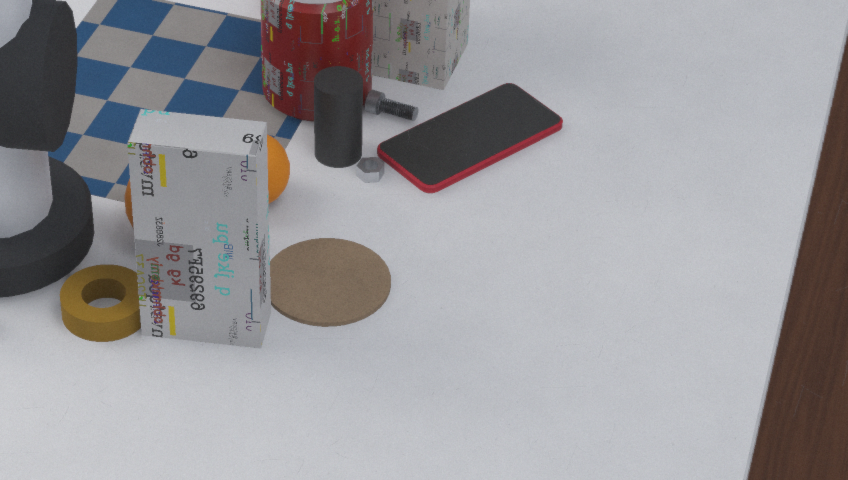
Tell me which of the point at column 444, row 434 and the bolt near column 388, row 106 sits nearer to the lens.
1: the bolt near column 388, row 106
2: the point at column 444, row 434
2
Please compute the straight-line distance between the coaster near column 328, row 282 and the box near column 201, row 227.
1: 0.73 m
2: 0.43 m
3: 0.25 m
4: 0.15 m
4
Please give distance of the bolt near column 388, row 106 from the phone near column 469, row 137.
1: 0.13 m
2: 0.07 m
2
So how much further back is the point at column 843, row 214 than the coaster near column 328, row 282, then?
1: 1.75 m
2: 1.09 m
2
Between the point at column 78, row 86 and the point at column 342, row 128, what's the distance?
1: 0.24 m
2: 0.06 m
3: 0.10 m
4: 0.16 m
1
please estimate depth for the phone near column 469, row 137
1: 1.77 m
2: 0.42 m
3: 3.62 m
4: 0.86 m
1
